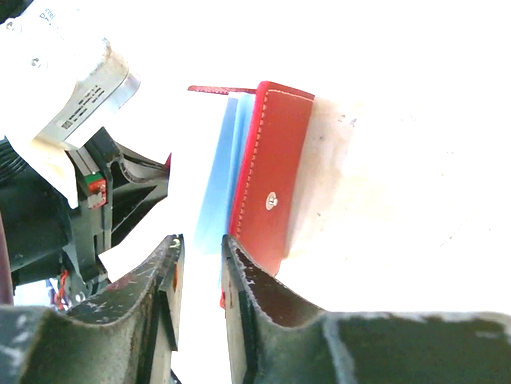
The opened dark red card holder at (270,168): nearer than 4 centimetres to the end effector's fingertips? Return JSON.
{"result": false}
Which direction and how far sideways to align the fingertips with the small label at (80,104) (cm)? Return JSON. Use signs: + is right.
{"right_cm": -3.9}
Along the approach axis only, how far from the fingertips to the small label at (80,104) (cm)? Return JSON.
{"result_cm": 1.7}
